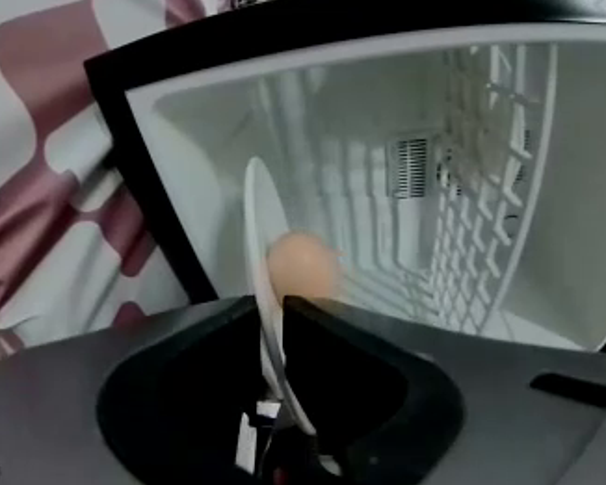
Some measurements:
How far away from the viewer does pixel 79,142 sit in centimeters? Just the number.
11.9

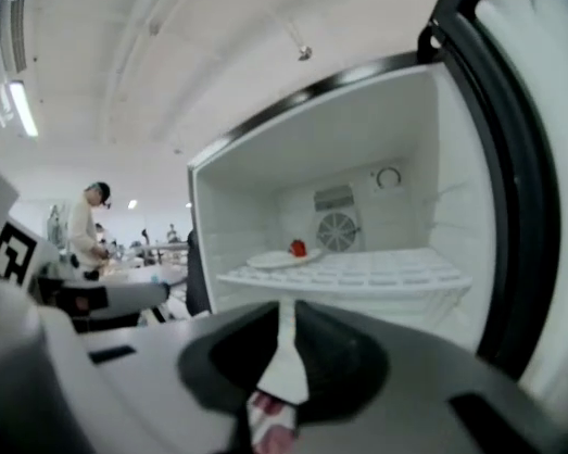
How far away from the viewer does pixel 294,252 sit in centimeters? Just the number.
32.1

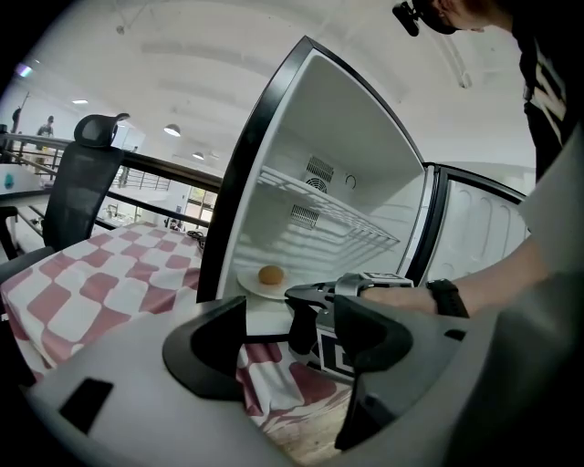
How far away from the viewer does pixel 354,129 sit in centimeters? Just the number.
23.4

